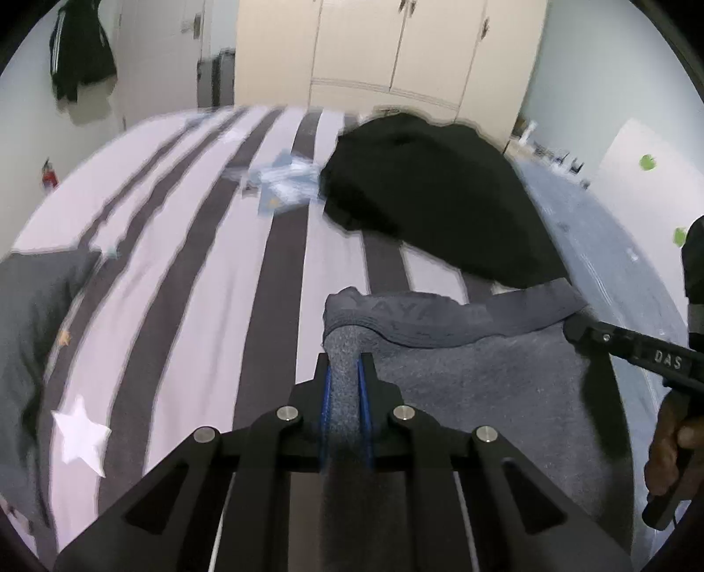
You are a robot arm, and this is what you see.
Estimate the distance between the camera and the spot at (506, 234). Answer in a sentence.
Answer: The range from the camera to the spot at (506, 234) is 279 millimeters.
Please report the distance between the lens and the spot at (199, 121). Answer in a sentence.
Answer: The camera's distance to the spot at (199, 121) comes out to 553 millimeters.
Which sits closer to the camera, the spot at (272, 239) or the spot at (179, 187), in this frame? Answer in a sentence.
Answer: Comparing the spot at (272, 239) and the spot at (179, 187), the smaller distance from the camera belongs to the spot at (272, 239).
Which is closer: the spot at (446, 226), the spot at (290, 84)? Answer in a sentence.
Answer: Of the spot at (446, 226) and the spot at (290, 84), the one in front from the camera's view is the spot at (446, 226).
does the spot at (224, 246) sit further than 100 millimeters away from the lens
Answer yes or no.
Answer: Yes
